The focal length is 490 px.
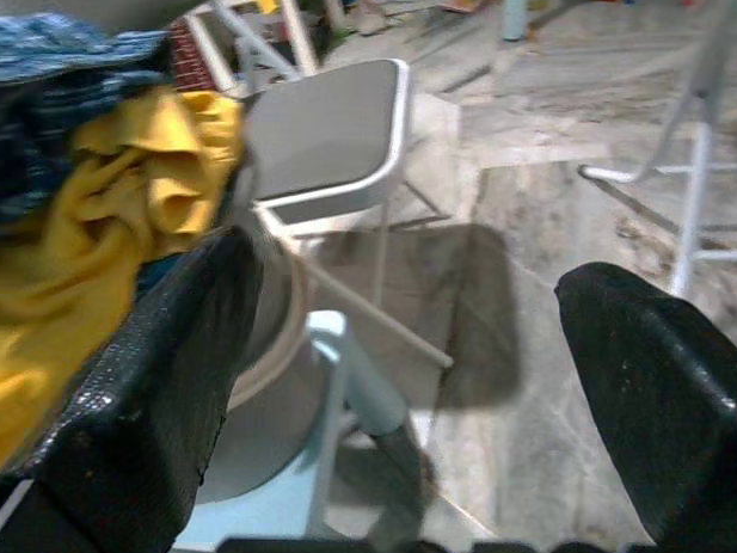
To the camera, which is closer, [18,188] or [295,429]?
[18,188]

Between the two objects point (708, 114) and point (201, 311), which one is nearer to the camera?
point (201, 311)

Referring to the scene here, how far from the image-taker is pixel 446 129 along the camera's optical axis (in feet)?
4.47

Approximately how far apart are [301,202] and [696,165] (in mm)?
572

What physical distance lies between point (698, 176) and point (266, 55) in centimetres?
76.0

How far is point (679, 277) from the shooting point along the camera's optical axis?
0.74 m

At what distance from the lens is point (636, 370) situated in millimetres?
75

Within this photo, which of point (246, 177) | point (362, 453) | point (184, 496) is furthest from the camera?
point (362, 453)

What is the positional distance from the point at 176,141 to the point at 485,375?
682mm

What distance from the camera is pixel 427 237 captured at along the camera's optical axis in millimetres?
1097

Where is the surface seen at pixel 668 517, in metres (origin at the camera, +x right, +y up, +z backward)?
(0.043, -0.035, -0.069)

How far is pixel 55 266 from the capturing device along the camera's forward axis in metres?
0.27

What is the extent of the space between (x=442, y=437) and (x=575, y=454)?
203mm

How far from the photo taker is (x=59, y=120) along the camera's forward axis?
28.9cm

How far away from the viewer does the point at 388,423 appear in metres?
0.80

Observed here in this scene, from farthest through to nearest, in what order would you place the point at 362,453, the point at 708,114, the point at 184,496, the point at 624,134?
1. the point at 624,134
2. the point at 362,453
3. the point at 708,114
4. the point at 184,496

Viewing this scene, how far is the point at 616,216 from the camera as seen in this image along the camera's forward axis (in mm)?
1003

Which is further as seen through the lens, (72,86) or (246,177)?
(246,177)

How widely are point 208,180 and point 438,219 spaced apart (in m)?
0.85

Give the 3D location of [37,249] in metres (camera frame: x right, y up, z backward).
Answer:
(-0.196, 0.016, -0.282)

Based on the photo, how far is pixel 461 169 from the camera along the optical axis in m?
1.23

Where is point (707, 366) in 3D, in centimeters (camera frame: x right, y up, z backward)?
(4.5, -1.2, -6.4)

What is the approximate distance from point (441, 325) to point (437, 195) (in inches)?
15.39
